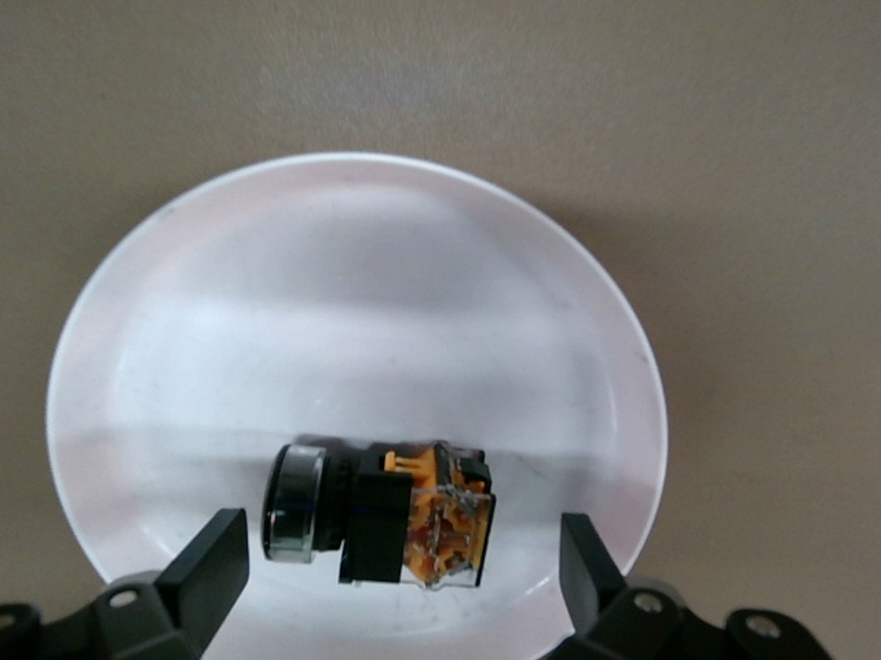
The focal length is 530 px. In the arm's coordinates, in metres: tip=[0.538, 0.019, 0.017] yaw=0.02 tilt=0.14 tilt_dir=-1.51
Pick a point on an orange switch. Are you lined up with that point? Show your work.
Orange switch: pixel (379, 516)
Spot straight below the gripper: (408, 525)
Offset right in the image ~ -0.008 m
Offset up in the image ~ 0.009 m
Image right, in the arm's axes = (cos(yaw), sin(yaw)) = (cos(0.02), sin(0.02)) = (1.000, 0.020)
Image up, in the arm's axes = (-sin(yaw), cos(yaw)) = (-0.020, 1.000)
Move = offset right * image right + offset up * image up = -0.008 * (1.000, 0.020) + 0.009 * (-0.020, 1.000) = (-0.008, 0.009) m
Goal = tip + move = (0.538, 0.019) + (-0.008, 0.009) = (0.530, 0.028) m
Distance to move = sqrt((-0.008)**2 + 0.009**2) = 0.012 m
Lined up (within 0.02 m)? 0.012 < 0.02, so yes
